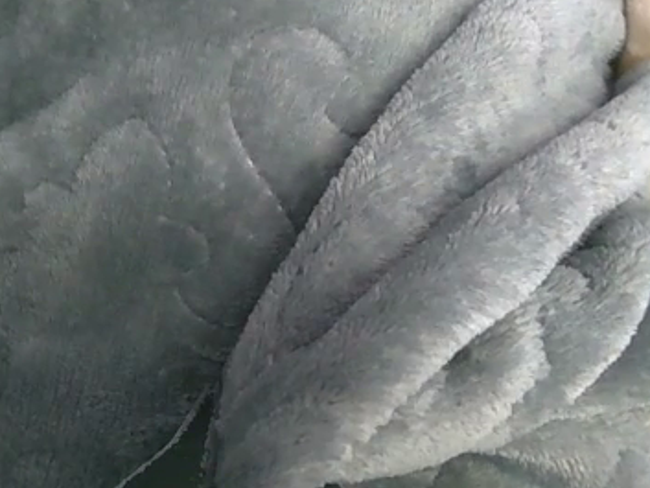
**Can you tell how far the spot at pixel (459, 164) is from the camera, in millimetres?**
109 millimetres

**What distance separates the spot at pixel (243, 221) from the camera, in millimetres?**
118 millimetres

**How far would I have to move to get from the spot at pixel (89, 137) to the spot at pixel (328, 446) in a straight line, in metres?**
0.071 metres

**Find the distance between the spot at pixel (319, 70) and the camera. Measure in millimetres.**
119 millimetres

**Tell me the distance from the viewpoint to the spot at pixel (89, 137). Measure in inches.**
4.9 inches

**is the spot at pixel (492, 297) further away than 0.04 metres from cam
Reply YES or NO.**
YES

